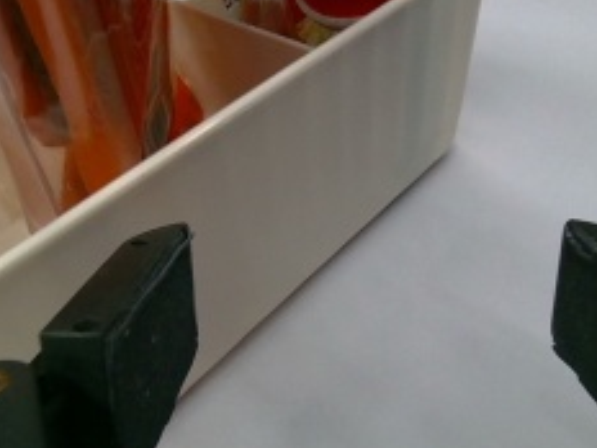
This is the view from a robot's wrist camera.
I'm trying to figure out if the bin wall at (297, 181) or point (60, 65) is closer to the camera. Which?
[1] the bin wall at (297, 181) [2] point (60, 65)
2
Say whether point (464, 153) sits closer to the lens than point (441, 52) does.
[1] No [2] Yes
1
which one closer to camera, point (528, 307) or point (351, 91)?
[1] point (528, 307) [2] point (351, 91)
2
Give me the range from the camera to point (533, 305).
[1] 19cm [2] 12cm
1
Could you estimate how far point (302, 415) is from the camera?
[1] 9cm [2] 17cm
2
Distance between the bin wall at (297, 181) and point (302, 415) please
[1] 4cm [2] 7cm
2
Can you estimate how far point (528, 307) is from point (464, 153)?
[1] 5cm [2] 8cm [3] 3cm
2
